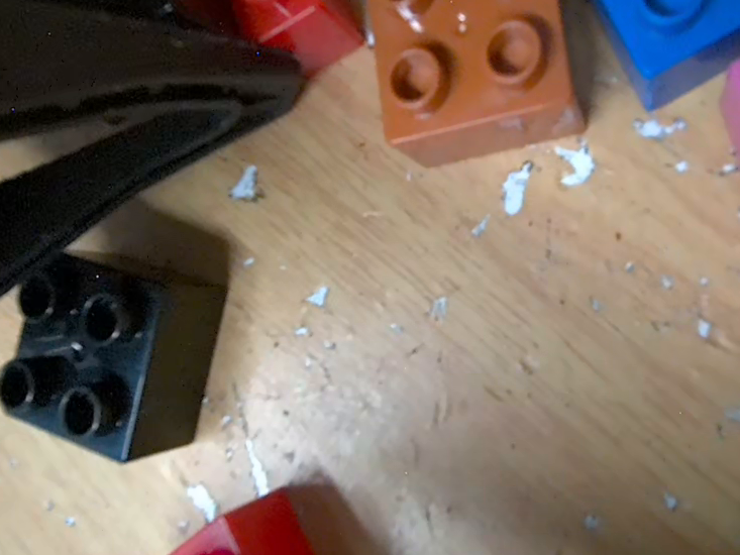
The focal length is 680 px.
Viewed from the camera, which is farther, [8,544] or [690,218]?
[8,544]

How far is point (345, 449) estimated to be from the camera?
5.22 inches

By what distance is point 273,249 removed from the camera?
141 millimetres

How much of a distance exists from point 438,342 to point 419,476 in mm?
23

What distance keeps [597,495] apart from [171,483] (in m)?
0.086

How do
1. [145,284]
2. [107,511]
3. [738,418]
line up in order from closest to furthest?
[738,418]
[145,284]
[107,511]

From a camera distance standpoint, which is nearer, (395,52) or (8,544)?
(395,52)

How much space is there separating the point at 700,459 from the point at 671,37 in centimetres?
6.2

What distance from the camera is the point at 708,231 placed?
4.26 inches

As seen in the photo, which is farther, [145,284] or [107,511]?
[107,511]

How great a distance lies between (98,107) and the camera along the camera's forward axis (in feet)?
0.339

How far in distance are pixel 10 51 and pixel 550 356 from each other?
92mm

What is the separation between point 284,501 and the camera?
0.136 m

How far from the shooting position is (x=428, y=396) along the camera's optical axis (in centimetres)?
12.6

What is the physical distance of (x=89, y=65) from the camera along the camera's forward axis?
9.6cm

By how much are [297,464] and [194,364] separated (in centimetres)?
2.8

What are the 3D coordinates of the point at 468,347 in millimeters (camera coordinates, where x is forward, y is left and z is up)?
(124, -19, -12)

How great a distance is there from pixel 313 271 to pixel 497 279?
0.123 ft

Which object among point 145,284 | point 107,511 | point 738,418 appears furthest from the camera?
point 107,511

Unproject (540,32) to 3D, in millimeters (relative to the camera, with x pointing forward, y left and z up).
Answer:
(102, -27, 36)

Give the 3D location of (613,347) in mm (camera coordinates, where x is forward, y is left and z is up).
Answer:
(114, -42, -11)

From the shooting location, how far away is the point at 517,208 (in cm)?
12.1

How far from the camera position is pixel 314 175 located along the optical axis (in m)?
0.138
